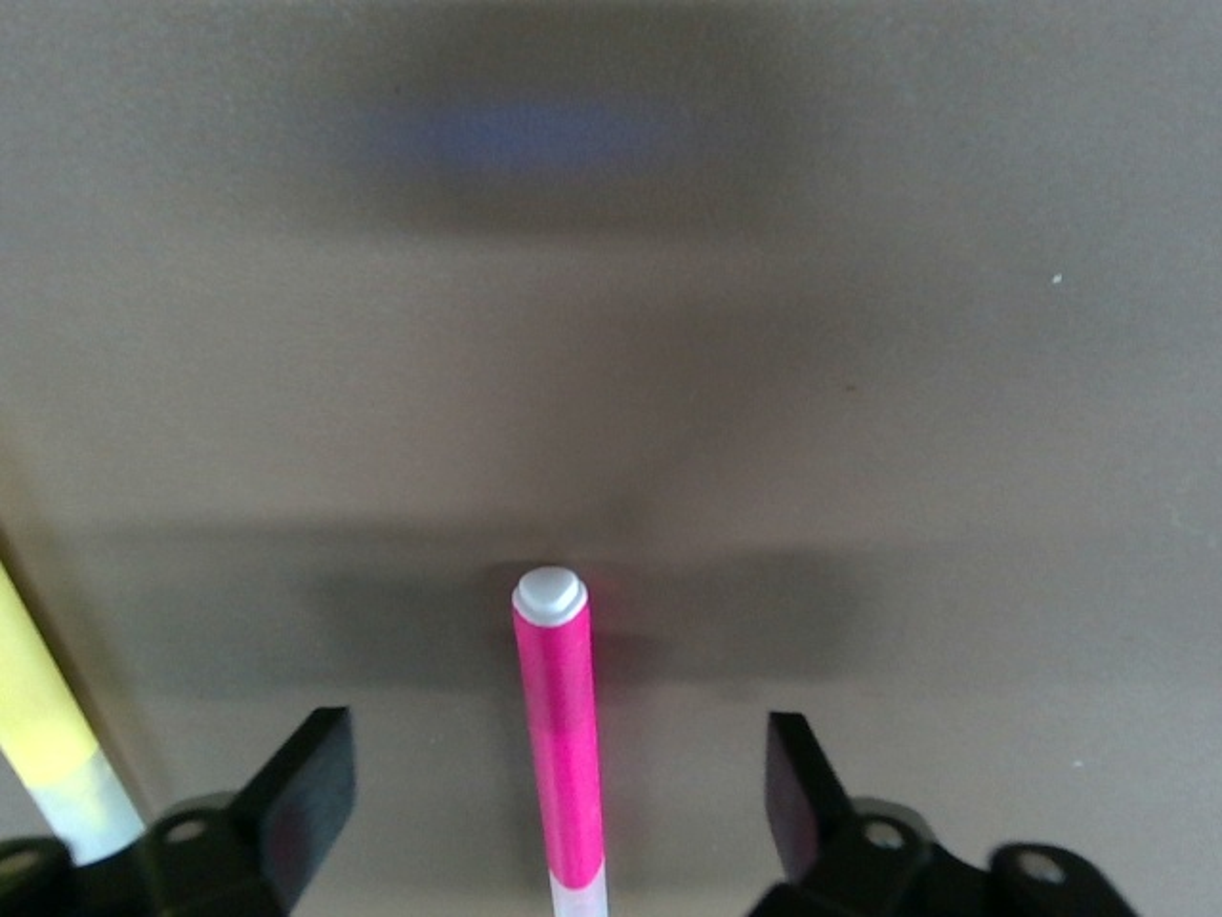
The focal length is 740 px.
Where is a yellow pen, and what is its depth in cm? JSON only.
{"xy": [48, 747], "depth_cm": 16.9}
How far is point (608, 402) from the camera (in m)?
0.138
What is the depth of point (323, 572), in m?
0.156
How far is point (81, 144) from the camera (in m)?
0.115
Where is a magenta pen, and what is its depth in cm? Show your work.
Position in the image: (554, 725)
Endpoints: (531, 745), (598, 740)
Size in the image = √((598 - 531)² + (745 - 740)²) = 67 px
Actual size ≈ 1.5 cm
Depth = focal length × actual size / size in the image = 740 × 1.5 / 67 = 16.6 cm
